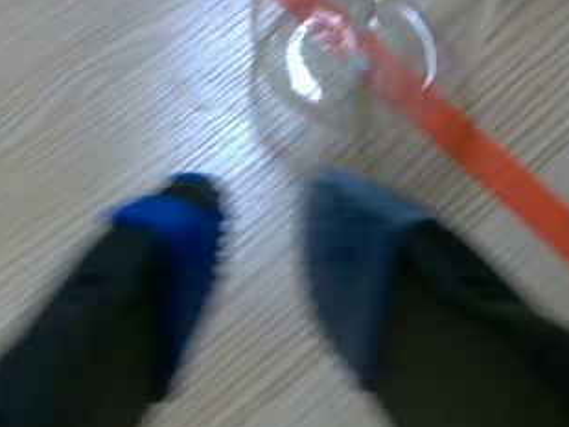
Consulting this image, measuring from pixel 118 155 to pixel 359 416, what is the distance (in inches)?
5.59

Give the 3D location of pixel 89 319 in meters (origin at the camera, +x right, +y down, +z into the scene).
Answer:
(-0.023, 0.012, 0.083)

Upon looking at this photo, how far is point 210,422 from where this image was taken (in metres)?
0.27

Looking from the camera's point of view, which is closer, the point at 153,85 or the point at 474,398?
the point at 474,398

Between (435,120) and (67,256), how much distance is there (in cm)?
16.5

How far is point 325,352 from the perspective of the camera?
0.910 feet

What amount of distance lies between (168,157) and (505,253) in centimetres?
14.1

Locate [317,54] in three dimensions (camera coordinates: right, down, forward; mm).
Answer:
(12, -61, 277)

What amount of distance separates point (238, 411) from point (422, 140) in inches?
5.34

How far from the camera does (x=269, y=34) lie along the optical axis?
0.959ft

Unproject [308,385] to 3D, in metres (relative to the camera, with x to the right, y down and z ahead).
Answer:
(0.008, 0.063, 0.273)

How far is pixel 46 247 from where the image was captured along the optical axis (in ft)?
0.94

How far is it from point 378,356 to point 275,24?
7.79 inches

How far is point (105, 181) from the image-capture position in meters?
0.30

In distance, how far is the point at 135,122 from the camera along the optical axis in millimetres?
309

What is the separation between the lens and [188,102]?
12.38 inches

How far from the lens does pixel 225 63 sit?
0.32 metres

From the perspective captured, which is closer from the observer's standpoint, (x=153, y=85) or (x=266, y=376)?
(x=266, y=376)

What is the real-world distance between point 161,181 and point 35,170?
5.4 cm

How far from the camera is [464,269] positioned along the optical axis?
95mm

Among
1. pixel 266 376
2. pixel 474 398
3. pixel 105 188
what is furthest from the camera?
pixel 105 188

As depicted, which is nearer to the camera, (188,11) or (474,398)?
(474,398)

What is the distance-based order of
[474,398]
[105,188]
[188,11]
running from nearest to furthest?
1. [474,398]
2. [105,188]
3. [188,11]
